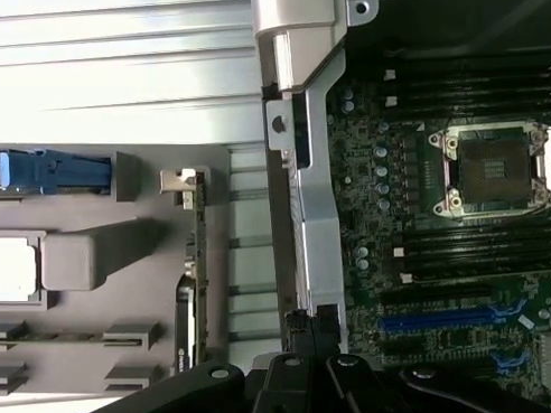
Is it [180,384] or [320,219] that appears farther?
[320,219]

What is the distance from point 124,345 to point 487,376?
0.29 metres

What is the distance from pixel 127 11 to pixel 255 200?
0.625 feet

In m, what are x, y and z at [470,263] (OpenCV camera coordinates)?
(0.156, 0.046, 0.349)

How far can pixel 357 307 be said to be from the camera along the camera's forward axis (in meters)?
0.35

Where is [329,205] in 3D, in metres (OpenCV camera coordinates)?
(0.026, -0.001, 0.206)

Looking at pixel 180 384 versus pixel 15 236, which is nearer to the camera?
pixel 180 384

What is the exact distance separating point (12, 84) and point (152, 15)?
13.1 cm

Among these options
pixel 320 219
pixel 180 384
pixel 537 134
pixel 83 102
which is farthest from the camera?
pixel 83 102

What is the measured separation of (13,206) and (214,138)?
173 mm

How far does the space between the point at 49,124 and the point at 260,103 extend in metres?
0.18

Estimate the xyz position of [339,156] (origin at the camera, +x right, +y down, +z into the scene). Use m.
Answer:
(0.051, -0.040, 0.348)

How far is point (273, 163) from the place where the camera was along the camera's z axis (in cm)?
35.0

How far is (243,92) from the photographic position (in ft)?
1.20

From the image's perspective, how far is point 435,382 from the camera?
99 mm

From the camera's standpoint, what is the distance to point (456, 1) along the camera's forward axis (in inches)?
8.41

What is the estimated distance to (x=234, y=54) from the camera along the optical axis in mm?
364

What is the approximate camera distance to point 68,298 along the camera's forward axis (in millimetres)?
367

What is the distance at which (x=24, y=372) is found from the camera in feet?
1.21

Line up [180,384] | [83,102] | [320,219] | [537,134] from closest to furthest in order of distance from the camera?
1. [180,384]
2. [320,219]
3. [537,134]
4. [83,102]

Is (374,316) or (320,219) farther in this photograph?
(374,316)

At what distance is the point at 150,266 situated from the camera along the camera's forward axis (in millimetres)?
367

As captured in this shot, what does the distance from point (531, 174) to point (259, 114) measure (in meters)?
0.23
